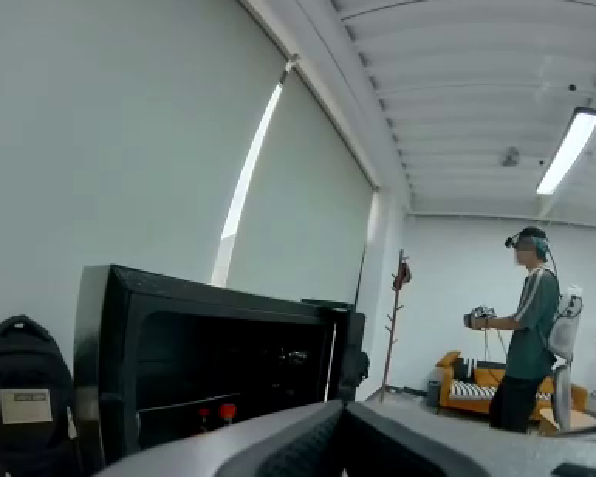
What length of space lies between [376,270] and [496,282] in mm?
1753

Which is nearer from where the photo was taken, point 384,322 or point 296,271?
point 296,271

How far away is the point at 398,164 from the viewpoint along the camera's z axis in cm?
259.3

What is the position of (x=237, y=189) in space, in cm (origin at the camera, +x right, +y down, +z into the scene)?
(-29.3, -23.9, 117.1)

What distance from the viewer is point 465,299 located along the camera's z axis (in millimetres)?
2529

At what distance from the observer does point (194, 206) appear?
992mm

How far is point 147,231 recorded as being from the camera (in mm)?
836

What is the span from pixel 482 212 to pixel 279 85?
9.896 feet

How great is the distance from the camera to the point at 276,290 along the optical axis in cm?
136.0

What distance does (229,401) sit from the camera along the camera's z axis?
0.496m

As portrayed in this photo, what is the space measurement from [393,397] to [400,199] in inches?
102.61

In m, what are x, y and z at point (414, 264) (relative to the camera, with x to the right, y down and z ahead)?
(1.659, 0.323, 3.089)

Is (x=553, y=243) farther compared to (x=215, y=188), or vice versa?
(x=553, y=243)

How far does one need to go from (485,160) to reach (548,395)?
9.045 feet

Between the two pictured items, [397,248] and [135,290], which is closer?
[135,290]

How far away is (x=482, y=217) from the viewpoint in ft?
9.112

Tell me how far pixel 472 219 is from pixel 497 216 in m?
0.358

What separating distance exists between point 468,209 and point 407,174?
106.9cm

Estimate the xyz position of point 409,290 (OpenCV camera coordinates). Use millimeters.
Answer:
(1561, 695, 2983)

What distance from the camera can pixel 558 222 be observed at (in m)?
2.100

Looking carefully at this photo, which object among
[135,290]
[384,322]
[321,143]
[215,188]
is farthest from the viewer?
[384,322]

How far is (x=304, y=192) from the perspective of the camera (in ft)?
5.249

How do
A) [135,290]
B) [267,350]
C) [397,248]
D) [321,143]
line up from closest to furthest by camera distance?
[135,290] < [267,350] < [321,143] < [397,248]
